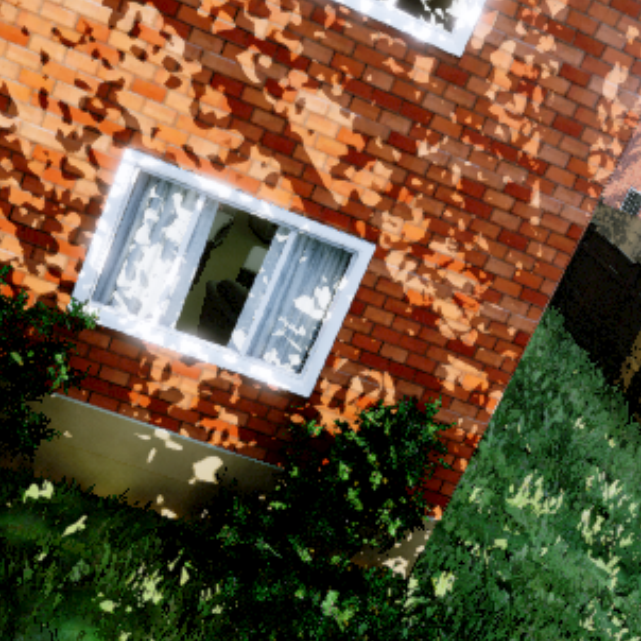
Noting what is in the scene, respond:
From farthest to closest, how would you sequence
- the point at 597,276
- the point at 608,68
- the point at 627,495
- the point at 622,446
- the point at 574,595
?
1. the point at 597,276
2. the point at 622,446
3. the point at 627,495
4. the point at 574,595
5. the point at 608,68

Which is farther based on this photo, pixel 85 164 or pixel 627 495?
pixel 627 495

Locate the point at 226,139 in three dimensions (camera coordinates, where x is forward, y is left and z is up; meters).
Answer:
(5.07, 0.70, 1.38)

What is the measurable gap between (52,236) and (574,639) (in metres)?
5.71

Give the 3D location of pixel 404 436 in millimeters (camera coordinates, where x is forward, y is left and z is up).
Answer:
(5214, -642, -799)

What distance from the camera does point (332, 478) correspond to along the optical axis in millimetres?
5189

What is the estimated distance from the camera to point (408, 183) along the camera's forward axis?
5.13m

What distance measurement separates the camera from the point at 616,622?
7.10 m

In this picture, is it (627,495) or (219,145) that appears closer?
(219,145)

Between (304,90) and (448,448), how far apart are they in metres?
3.26

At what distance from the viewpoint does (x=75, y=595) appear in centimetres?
552

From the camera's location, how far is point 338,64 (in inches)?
189

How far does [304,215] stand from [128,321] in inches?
64.0

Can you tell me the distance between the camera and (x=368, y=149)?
504cm

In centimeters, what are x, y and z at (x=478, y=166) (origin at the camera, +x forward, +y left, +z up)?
(505, -123, 120)

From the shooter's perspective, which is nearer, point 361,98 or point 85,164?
point 361,98

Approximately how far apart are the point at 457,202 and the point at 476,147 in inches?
18.2

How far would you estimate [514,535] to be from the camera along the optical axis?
774 cm

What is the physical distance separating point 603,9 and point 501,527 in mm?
5553

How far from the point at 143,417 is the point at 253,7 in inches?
134

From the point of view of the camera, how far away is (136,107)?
197 inches

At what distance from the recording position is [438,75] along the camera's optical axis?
4781 millimetres

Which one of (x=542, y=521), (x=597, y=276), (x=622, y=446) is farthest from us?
(x=597, y=276)
